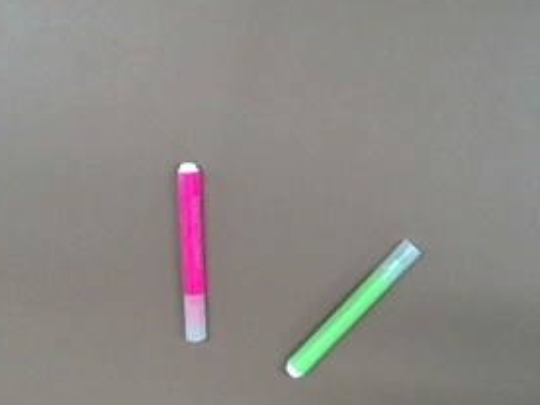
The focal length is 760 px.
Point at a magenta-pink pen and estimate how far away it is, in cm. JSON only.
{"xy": [188, 173], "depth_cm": 55.1}
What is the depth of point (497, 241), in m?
0.555
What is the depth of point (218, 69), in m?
0.552
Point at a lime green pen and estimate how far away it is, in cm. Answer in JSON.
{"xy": [359, 304], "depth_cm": 55.6}
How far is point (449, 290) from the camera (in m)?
0.562
